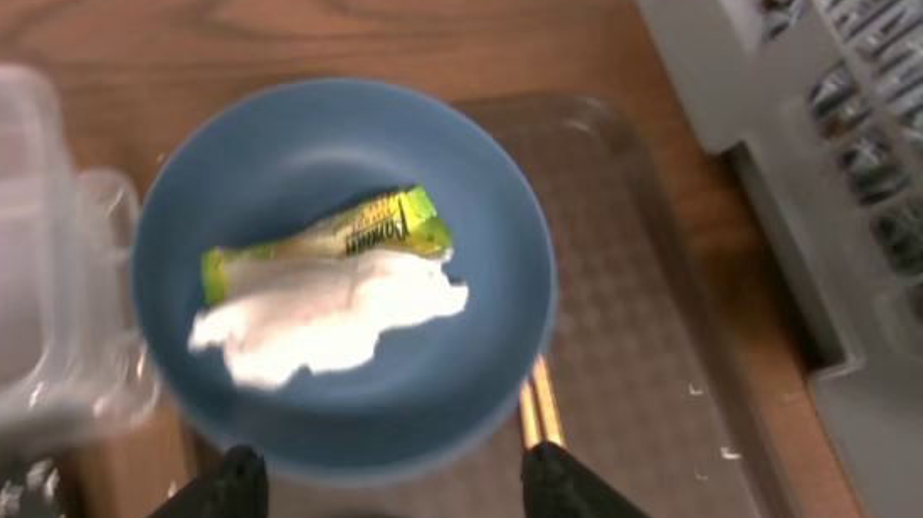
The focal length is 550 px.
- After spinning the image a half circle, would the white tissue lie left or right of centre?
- Right
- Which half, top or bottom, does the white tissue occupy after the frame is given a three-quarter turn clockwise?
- Bottom
